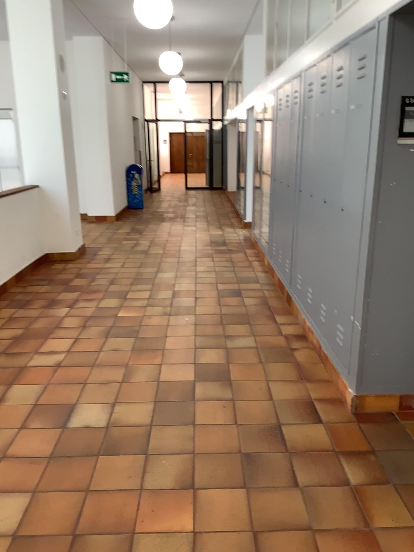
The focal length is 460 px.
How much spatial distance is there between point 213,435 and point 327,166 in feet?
6.40

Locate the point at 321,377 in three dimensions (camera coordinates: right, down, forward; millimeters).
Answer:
(799, 745, 3184)

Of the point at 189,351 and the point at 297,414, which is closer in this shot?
the point at 297,414

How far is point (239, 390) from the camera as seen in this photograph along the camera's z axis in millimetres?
3012

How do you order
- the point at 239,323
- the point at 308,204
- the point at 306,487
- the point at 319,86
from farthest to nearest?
the point at 239,323
the point at 308,204
the point at 319,86
the point at 306,487

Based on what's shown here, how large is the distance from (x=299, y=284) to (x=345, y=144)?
5.17ft

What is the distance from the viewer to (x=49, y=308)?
14.7 ft

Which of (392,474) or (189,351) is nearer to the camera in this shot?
(392,474)

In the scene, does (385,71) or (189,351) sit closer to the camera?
(385,71)

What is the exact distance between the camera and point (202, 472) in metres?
2.26

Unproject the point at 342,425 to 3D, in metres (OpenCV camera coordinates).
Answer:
(0.78, 0.89, 2.63)

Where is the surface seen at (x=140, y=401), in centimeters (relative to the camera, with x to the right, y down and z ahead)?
(-41, 82, 288)

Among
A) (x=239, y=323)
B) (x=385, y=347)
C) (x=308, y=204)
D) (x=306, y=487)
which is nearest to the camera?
(x=306, y=487)

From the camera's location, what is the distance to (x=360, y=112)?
8.46ft

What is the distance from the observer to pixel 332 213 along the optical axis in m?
3.12

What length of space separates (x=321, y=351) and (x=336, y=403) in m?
0.64

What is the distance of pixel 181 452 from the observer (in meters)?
2.41

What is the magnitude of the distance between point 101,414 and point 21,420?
18.0 inches

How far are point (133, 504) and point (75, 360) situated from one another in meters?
1.56

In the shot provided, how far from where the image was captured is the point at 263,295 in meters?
4.85

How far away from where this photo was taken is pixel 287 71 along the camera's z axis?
15.0 ft

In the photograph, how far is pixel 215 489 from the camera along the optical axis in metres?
2.15

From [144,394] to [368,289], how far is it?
5.04ft
